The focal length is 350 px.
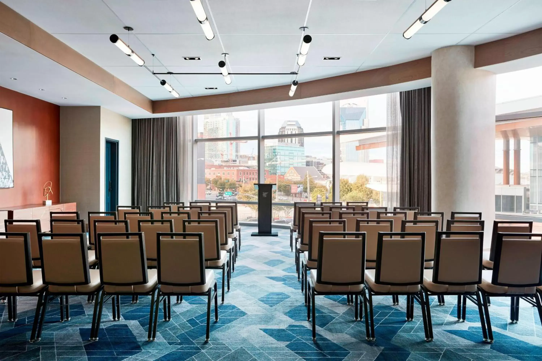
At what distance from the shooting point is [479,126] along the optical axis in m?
5.67

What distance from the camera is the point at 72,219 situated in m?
4.29

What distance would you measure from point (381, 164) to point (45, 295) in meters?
7.53

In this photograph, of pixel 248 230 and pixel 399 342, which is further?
pixel 248 230

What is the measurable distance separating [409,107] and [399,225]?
4171mm

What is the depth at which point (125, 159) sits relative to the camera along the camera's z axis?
33.9 ft

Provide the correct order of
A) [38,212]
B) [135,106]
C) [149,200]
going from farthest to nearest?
[149,200]
[135,106]
[38,212]

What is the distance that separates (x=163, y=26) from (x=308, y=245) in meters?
3.68

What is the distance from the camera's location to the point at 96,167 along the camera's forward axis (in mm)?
8586

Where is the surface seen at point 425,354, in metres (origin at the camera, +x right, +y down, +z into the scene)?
(1.22, 1.38, 2.75)

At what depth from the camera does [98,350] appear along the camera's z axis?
110 inches

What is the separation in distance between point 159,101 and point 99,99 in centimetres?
197

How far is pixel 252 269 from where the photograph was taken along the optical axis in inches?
213

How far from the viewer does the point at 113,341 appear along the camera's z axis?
9.68ft

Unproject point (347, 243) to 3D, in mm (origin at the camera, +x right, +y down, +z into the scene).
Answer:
(655, 536, 2969)

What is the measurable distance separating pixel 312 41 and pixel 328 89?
2227 mm

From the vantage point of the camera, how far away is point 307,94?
798 centimetres

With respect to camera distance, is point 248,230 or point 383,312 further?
point 248,230

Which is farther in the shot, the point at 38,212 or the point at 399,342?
the point at 38,212

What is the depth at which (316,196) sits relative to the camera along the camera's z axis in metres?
9.67

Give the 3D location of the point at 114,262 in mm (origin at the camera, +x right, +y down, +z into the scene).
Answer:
(-1345, 706, 2990)

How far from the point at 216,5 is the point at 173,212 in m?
2.75

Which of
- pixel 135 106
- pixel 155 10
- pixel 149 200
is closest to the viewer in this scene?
pixel 155 10
